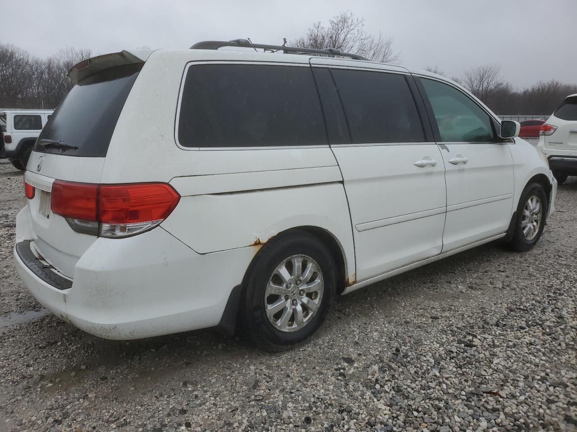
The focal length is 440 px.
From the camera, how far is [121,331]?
2090mm

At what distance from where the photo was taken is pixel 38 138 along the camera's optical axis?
2.79 m

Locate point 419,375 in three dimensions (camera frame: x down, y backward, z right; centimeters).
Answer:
(89, -244, 73)

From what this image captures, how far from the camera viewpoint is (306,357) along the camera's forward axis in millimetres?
2648

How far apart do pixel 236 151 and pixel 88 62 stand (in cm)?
104

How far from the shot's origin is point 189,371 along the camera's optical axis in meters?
2.51

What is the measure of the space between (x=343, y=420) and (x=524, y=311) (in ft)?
6.09

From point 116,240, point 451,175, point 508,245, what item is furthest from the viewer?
point 508,245

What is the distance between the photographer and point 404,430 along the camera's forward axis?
202cm

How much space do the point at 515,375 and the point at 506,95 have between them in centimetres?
5892

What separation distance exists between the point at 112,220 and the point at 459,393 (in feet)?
6.37

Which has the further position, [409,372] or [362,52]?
[362,52]

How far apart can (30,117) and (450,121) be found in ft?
45.2

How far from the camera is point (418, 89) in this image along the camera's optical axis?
348 centimetres

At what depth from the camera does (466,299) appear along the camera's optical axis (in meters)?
3.48

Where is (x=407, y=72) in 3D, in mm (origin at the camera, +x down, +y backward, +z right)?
(-1136, -3461, 940)

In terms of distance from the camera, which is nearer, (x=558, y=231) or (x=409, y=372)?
(x=409, y=372)

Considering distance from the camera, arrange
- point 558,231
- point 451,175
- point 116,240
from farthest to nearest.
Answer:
1. point 558,231
2. point 451,175
3. point 116,240

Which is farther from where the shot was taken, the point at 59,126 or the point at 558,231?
the point at 558,231

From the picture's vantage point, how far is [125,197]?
201 centimetres

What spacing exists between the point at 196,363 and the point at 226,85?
5.33ft

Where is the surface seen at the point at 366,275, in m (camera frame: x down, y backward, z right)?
(0.41, -2.99, 0.53)

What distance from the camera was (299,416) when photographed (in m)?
2.14
